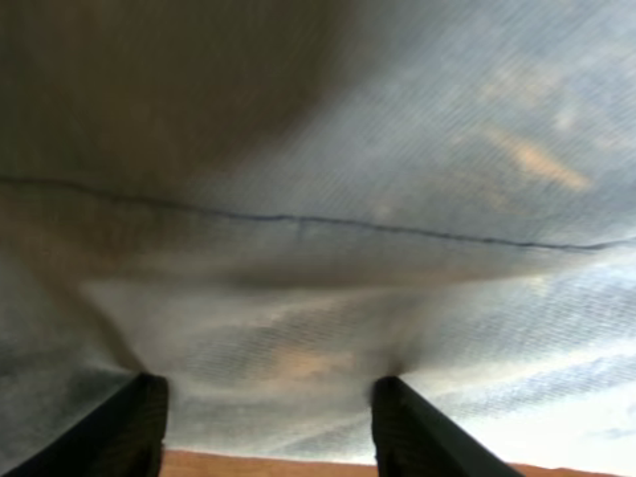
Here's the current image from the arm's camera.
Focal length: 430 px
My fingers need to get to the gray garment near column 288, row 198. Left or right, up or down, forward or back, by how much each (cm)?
0.3 cm to the right, 4.9 cm up, 1.0 cm back
